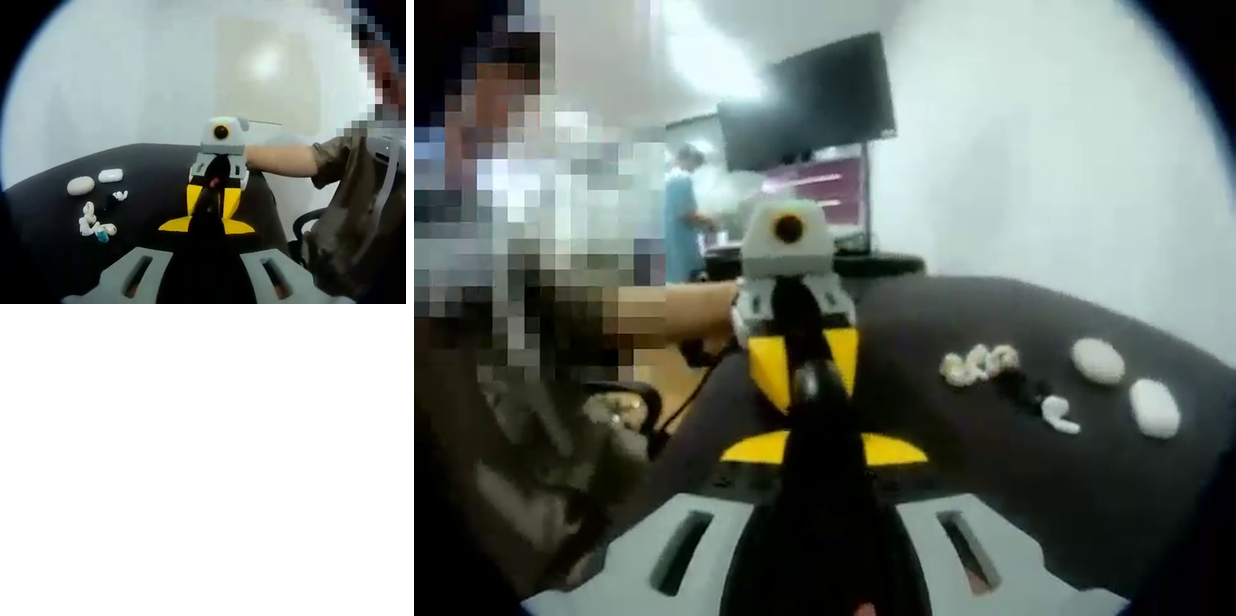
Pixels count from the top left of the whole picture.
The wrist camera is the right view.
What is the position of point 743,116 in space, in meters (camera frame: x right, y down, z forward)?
(-0.293, -0.686, 0.768)

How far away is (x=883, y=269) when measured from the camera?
1318 mm

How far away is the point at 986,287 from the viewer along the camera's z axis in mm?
540

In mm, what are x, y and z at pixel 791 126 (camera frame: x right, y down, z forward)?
(-106, -561, 698)

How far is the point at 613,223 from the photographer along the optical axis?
2067 millimetres

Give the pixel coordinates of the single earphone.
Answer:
[1058,412]

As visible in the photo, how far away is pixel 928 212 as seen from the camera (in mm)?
1206

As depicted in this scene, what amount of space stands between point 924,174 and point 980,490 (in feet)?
4.486

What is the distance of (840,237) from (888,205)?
1.284m

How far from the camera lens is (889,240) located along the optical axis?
1865mm

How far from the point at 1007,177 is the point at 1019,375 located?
744mm

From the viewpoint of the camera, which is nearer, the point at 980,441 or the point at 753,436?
the point at 980,441

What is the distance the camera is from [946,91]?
76.1 centimetres

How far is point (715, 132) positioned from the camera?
2133mm

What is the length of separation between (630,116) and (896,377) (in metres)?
3.575

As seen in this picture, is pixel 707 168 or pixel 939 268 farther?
pixel 707 168

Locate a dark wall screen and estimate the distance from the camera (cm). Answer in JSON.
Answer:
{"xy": [809, 114], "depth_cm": 64.8}

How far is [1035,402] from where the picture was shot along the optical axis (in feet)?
0.447
